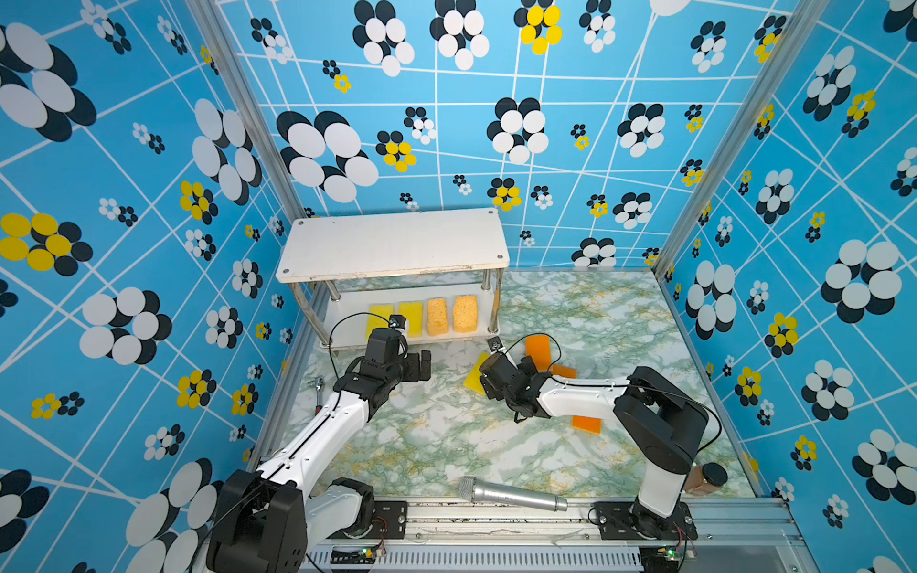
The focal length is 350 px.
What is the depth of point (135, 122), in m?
0.58
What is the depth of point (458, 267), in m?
0.76
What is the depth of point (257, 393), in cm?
90.8
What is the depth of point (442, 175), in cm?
101.0
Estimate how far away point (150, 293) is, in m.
0.60
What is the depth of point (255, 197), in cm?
90.1
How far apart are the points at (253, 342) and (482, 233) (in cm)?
63.7
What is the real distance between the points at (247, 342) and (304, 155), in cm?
51.4
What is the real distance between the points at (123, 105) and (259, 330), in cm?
53.1
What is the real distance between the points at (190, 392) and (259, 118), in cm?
64.8
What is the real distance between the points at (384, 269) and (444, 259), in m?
0.13
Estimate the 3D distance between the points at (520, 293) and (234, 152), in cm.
85.7
